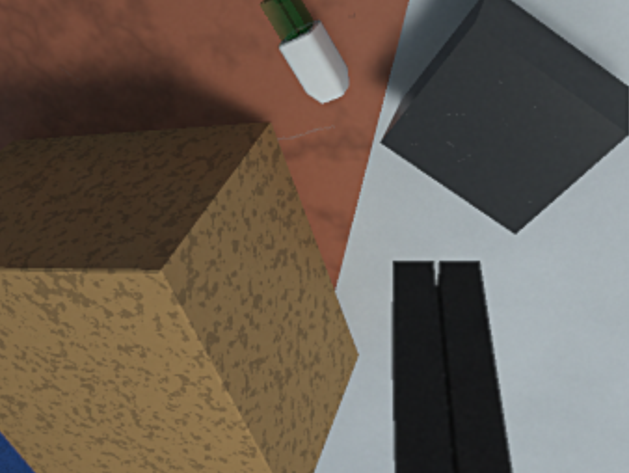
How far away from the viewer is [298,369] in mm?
305

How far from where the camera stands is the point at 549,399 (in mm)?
336

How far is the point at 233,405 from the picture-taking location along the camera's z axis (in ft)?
0.858

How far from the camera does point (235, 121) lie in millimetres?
292

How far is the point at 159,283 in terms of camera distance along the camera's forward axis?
0.228m

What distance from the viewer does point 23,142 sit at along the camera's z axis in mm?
340

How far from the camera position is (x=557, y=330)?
0.305 meters

